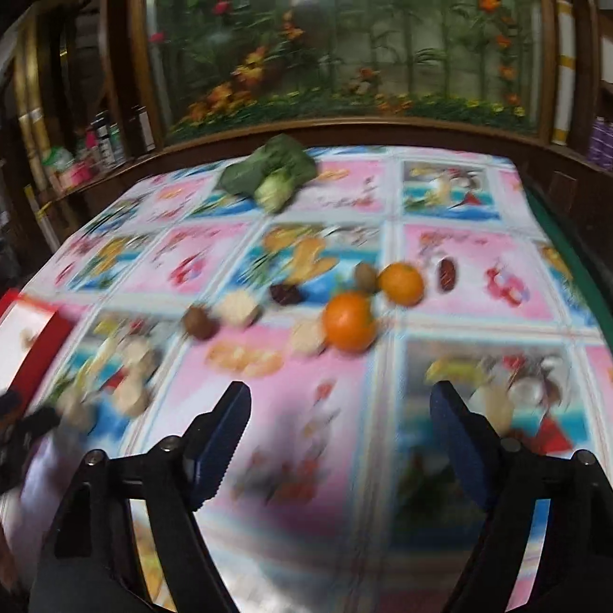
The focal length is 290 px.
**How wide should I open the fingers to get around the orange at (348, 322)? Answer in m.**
0.027m

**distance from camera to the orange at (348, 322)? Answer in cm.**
15.4cm

